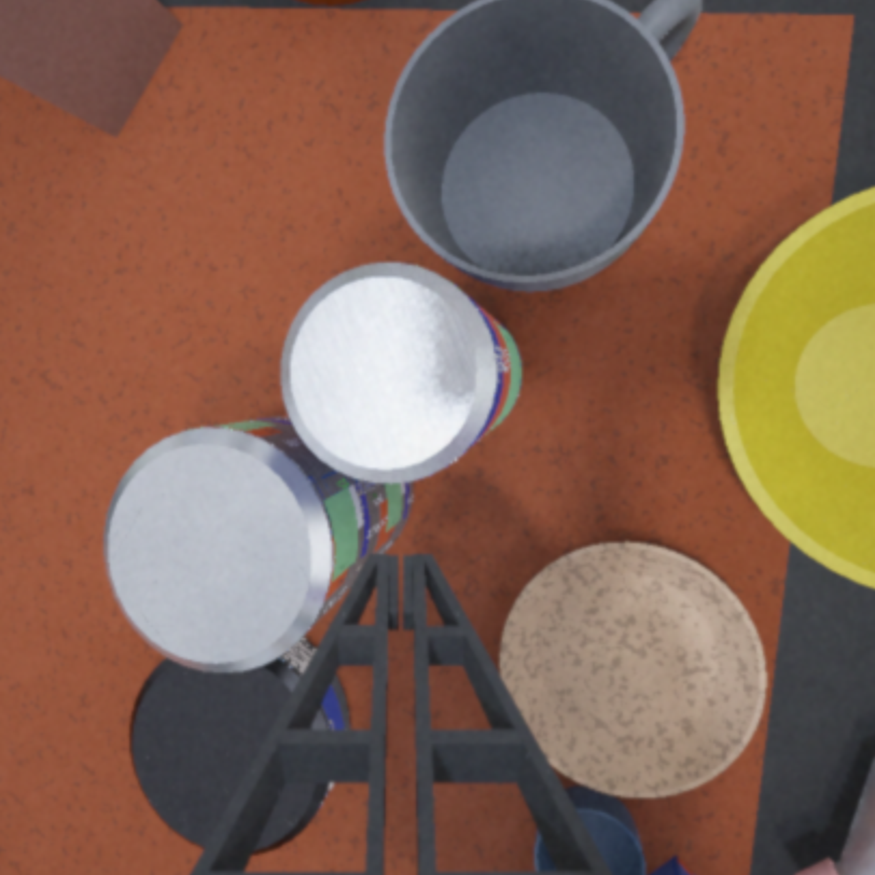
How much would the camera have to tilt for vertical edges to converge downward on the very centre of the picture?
10 deg
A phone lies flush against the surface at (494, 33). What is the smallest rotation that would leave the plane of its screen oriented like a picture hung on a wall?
2 deg
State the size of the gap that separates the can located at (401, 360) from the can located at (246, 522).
10 mm
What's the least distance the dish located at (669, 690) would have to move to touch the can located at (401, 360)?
54 mm
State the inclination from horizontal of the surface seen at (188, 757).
0 deg
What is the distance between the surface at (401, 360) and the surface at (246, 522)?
62 mm
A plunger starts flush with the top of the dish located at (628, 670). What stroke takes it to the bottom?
12 mm
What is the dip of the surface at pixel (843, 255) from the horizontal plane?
56 deg
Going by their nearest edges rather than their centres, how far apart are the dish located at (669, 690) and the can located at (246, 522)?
52 mm
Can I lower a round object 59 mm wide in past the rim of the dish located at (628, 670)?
yes
